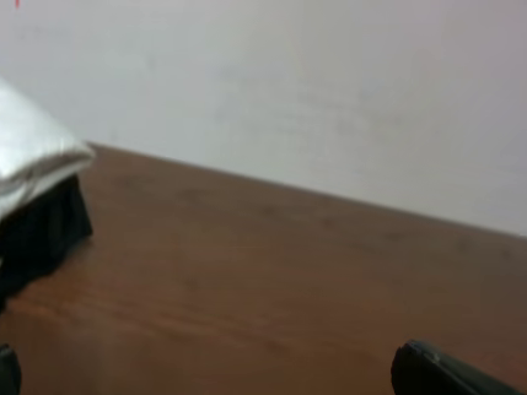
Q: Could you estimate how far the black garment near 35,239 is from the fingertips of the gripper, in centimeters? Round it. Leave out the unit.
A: 25
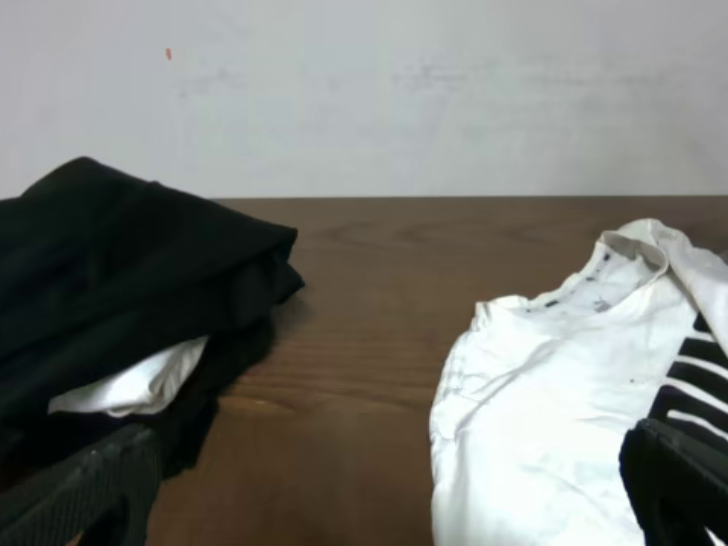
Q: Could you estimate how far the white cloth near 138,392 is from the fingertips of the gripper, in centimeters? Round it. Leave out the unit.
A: 19
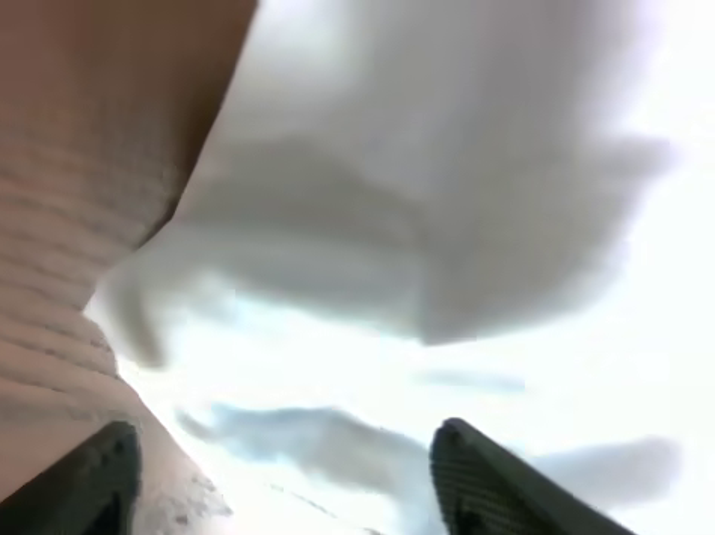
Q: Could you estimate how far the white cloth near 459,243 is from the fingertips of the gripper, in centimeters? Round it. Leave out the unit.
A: 6
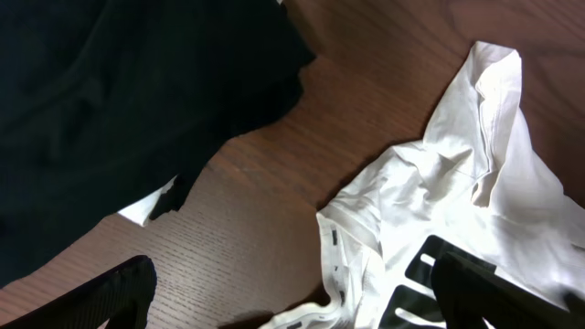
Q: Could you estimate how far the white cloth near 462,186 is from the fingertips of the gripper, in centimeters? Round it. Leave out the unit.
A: 26
